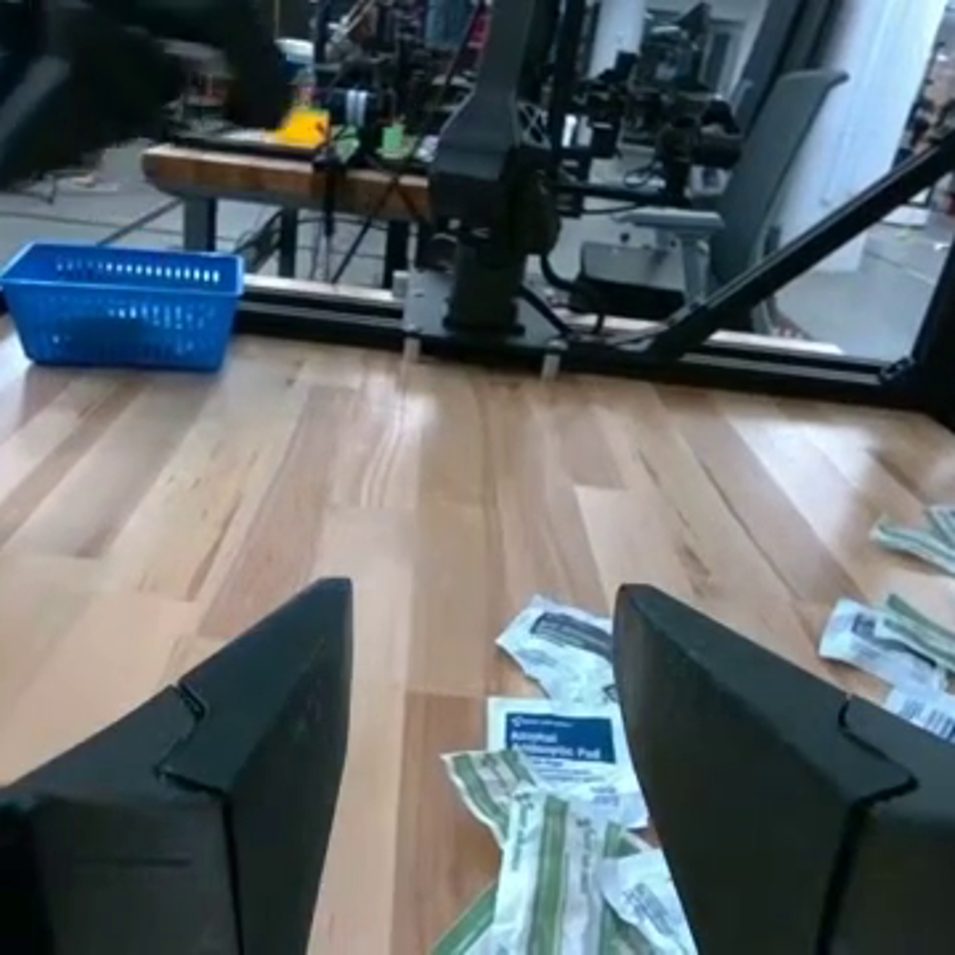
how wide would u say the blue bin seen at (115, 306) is 144 millimetres.
